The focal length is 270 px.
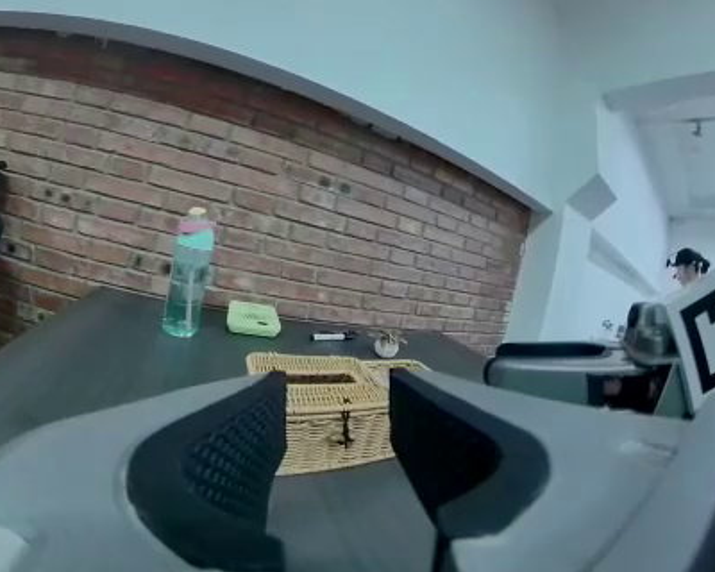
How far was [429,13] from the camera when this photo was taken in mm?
657

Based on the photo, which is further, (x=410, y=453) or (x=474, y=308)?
(x=474, y=308)

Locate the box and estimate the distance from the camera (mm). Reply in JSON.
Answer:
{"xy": [319, 433], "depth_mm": 297}

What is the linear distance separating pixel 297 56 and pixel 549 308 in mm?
1492

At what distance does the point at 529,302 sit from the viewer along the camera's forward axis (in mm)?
1276

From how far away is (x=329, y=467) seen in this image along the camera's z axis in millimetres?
319

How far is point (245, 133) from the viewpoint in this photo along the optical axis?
66.1 cm

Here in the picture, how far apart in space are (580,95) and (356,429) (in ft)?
5.909

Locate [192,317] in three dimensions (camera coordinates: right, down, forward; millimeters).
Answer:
(-358, 78, 537)

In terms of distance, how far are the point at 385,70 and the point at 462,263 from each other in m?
0.816

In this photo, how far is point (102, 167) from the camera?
1.690 ft

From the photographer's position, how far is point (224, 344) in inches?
22.08

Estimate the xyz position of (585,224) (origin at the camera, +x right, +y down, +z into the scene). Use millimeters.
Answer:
(1314, -304, 1259)

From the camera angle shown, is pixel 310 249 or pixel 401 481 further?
pixel 310 249

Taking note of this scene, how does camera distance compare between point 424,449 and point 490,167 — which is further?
point 490,167

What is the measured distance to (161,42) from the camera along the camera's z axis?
42.0 centimetres

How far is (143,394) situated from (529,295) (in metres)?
1.529

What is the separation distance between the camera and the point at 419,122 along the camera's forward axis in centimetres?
73.9
